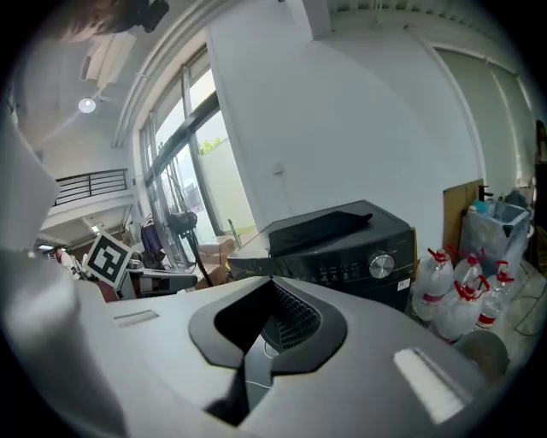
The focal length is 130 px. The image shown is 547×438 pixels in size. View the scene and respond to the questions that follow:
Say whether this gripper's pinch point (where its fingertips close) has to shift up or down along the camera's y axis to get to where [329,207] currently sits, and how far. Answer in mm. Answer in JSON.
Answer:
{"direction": "up", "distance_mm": 106}

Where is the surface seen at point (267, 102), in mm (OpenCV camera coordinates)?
(-59, -967, 910)

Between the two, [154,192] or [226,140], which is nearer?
[226,140]

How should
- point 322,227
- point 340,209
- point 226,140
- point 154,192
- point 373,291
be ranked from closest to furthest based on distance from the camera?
point 373,291
point 322,227
point 340,209
point 226,140
point 154,192

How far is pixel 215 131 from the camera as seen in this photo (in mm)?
1513

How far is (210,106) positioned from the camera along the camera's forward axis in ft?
4.488

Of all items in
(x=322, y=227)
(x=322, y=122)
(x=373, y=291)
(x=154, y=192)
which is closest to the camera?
(x=373, y=291)

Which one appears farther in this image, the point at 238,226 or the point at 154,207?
the point at 154,207

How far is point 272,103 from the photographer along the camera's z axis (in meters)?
0.898

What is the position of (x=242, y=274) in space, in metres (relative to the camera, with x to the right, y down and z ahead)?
(-0.111, 0.209, 0.421)

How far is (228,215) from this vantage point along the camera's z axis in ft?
5.714

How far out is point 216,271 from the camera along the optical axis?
3.984 feet

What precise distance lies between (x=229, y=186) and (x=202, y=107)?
1.265 meters

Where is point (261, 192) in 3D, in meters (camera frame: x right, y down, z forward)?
(-0.107, -0.198, 1.137)

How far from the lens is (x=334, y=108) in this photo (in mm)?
747

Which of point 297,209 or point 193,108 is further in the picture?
point 193,108

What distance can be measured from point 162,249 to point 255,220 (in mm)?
3048

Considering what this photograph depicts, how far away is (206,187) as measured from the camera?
180.8 centimetres

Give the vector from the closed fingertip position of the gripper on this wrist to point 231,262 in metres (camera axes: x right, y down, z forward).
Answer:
(-0.147, 0.119, 0.331)

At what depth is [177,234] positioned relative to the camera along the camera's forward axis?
835mm

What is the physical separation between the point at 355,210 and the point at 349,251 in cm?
28.9

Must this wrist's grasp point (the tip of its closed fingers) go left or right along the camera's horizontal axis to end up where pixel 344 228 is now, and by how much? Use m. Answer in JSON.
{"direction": "right", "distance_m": 0.207}

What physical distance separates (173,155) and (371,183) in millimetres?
2934

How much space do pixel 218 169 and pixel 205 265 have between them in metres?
1.237

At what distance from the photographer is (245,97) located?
0.956 m

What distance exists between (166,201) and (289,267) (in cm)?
317.5

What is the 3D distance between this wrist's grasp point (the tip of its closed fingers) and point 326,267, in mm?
241
